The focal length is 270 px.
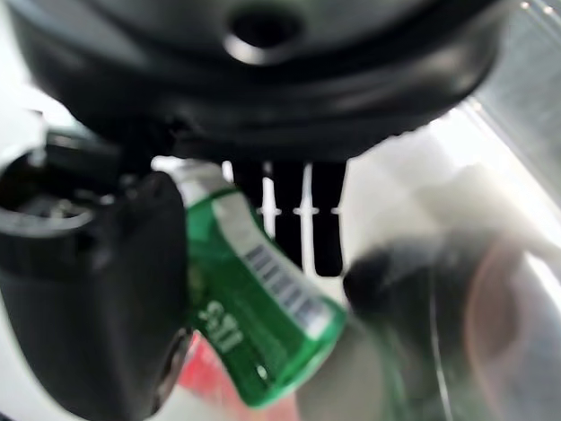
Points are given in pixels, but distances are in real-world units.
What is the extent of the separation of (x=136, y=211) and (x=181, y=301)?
0.098 ft

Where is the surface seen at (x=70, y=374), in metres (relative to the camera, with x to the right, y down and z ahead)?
(-0.046, 0.036, 0.056)

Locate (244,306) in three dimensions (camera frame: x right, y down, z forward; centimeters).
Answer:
(-1.2, 3.0, 8.3)

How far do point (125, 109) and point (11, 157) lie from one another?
0.080 ft

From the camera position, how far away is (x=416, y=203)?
13.6 cm

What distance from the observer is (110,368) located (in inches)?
2.29

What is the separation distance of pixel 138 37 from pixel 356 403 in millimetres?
160

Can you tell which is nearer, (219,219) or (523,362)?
(219,219)

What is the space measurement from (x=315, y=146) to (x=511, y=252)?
193 millimetres

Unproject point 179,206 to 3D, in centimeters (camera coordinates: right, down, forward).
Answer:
(-2.5, -0.1, 6.5)

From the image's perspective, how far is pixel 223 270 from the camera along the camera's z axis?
0.09m

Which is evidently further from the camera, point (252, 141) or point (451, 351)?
point (451, 351)

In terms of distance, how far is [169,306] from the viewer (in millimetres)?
68

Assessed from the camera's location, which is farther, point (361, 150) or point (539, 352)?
point (539, 352)

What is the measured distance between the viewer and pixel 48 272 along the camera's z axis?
0.05 m

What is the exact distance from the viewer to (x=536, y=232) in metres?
0.18

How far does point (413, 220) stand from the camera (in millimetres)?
134

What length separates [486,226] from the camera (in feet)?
0.63

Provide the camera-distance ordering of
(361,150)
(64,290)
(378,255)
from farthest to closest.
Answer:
(378,255)
(361,150)
(64,290)

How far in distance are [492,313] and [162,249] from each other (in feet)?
0.66

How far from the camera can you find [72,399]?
59 millimetres

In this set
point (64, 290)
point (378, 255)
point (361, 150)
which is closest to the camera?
point (64, 290)

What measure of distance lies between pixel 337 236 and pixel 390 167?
0.12 m
